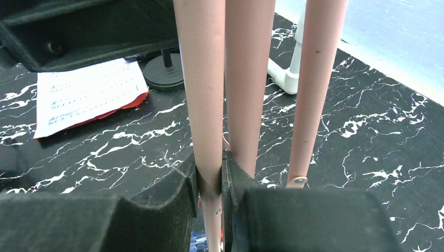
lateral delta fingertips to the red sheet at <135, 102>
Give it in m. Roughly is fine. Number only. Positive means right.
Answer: -0.15
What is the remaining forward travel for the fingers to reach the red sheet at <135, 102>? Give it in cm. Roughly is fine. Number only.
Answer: 23
